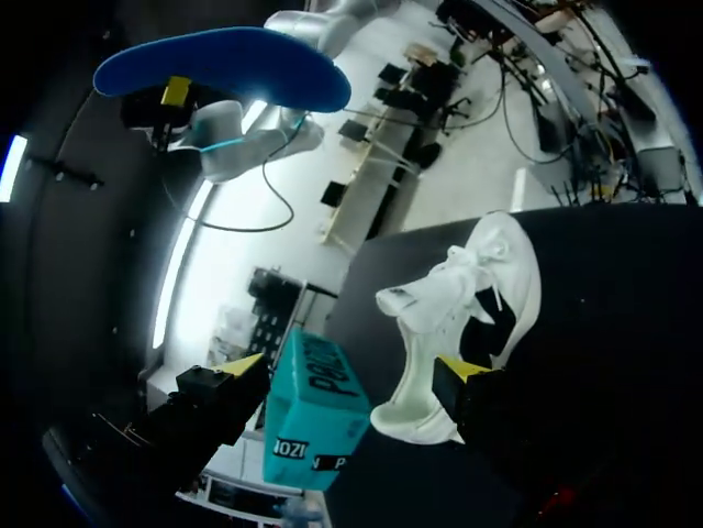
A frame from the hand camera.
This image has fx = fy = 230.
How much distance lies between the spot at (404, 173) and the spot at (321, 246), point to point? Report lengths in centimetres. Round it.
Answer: Looks like 173 centimetres.
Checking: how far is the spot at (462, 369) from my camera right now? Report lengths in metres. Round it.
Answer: Looks like 0.08 metres.
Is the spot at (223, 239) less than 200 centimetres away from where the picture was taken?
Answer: No
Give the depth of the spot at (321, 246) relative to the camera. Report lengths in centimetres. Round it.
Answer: It's roughly 320 centimetres from the lens.
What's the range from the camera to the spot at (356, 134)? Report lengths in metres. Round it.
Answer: I'd estimate 2.85 metres.
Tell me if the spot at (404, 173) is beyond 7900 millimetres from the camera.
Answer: No
